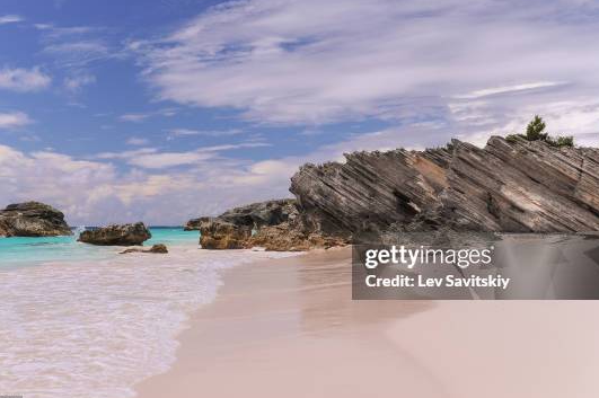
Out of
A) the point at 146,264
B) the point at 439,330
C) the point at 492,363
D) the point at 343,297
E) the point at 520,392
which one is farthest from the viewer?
the point at 146,264

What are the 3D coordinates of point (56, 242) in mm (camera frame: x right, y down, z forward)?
(-28069, 5096, 58955)

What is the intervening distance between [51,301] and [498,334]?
1114cm

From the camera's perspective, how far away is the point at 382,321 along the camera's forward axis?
9.64 metres

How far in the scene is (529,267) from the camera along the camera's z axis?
13.7m

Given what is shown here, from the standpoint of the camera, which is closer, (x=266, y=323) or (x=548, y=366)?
(x=548, y=366)

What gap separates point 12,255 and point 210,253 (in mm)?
13878

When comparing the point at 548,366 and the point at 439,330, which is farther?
the point at 439,330

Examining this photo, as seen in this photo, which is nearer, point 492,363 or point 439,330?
point 492,363

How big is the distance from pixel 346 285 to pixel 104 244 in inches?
1677

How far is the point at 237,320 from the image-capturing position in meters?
10.7

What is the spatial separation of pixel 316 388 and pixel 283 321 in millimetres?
4236

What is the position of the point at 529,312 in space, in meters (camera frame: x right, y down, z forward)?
(4.35, 2.16, 9.83)

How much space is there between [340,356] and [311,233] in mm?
34335

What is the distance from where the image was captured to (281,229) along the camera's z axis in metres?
48.4

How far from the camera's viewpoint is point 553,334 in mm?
7987

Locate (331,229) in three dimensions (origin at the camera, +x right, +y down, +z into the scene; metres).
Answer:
(2.53, 2.44, 41.29)

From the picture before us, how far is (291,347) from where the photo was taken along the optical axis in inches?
313

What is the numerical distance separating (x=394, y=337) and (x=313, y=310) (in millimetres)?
3232

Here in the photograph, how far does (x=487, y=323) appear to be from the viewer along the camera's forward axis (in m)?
8.98

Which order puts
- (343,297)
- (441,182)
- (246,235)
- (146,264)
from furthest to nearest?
(246,235) > (441,182) > (146,264) > (343,297)

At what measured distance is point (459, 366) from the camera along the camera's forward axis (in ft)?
21.4

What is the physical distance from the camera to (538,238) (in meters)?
17.1
